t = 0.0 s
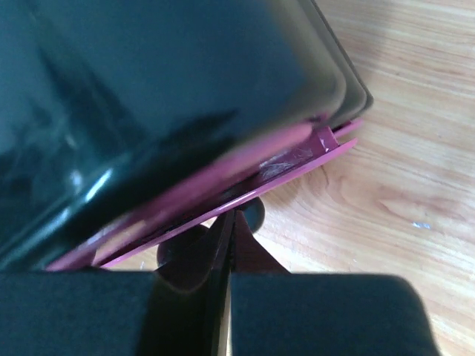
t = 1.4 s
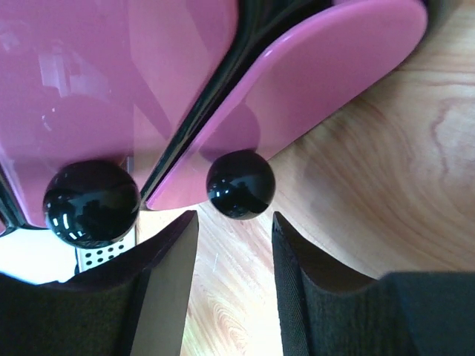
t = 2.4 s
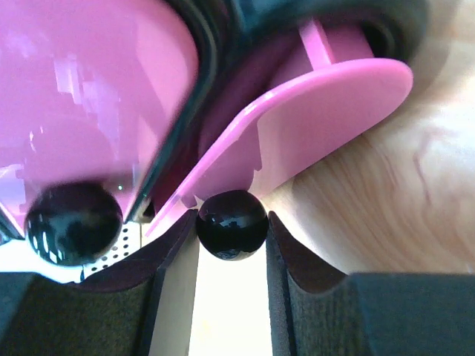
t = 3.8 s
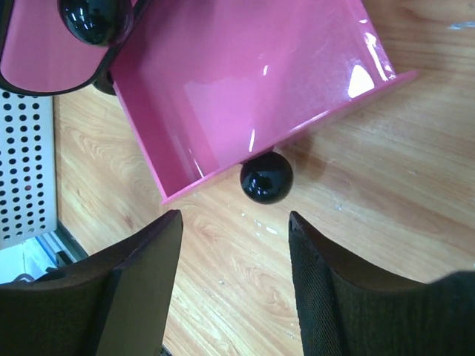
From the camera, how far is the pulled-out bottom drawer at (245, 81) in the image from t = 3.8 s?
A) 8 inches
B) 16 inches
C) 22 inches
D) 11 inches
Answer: A
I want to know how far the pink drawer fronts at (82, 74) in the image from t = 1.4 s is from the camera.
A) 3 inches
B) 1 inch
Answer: A
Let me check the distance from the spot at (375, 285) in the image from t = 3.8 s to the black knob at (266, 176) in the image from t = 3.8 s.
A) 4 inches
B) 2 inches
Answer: A
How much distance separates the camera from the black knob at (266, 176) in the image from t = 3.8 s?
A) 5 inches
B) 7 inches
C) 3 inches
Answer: B
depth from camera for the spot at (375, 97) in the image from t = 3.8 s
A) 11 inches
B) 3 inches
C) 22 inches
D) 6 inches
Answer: D
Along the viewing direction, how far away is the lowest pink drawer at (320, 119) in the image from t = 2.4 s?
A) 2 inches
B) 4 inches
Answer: B
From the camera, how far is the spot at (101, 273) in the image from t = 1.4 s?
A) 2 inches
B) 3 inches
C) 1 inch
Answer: B
